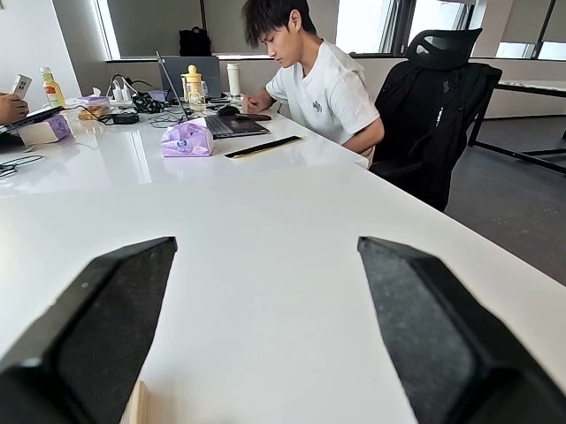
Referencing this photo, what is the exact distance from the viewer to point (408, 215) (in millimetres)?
382

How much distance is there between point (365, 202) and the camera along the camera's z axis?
418 millimetres

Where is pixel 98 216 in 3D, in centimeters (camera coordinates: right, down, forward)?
(-26.7, -1.6, 40.1)

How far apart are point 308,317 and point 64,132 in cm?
94.3

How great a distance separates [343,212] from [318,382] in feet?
0.824

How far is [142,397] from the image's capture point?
0.180 meters

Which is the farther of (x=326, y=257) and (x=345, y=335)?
(x=326, y=257)

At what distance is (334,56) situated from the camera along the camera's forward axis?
867 mm

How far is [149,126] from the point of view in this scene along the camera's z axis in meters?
0.920

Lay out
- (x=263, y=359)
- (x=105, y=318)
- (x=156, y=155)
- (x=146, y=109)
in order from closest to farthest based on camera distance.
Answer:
(x=105, y=318) < (x=263, y=359) < (x=156, y=155) < (x=146, y=109)

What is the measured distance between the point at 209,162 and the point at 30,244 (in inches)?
14.17

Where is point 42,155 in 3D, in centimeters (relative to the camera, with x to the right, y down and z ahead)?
(-58.5, -17.9, 66.4)

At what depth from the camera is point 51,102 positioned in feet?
3.676

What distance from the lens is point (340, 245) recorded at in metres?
0.326

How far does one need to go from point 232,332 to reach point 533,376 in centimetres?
20.8

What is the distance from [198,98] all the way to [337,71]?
1.913 ft

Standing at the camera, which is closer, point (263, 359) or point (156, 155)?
point (263, 359)

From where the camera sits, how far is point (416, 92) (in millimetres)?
1045

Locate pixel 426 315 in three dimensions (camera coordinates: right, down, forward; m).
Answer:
(0.034, 0.020, 0.062)

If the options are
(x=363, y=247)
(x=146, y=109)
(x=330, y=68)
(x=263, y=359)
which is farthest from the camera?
(x=146, y=109)

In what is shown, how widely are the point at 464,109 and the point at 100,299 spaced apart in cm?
125.1

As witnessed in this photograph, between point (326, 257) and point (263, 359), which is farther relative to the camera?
point (326, 257)

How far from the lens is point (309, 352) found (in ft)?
0.684
